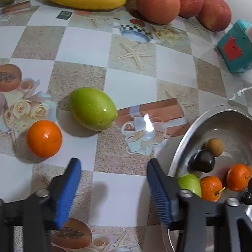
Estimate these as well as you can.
I'm trying to tell which is farther from the camera, the green fruit near (92,108) or the checkered tablecloth near (83,45).
Answer:
the checkered tablecloth
need width of the green fruit near (92,108)
Report lengths in centimeters. A rough figure will do.
Answer:
5 centimetres
how far between the green fruit near (92,108) and the checkered tablecloth near (83,45)
Report lengths in centimeters. A rough figure will do.
Answer:
11 centimetres
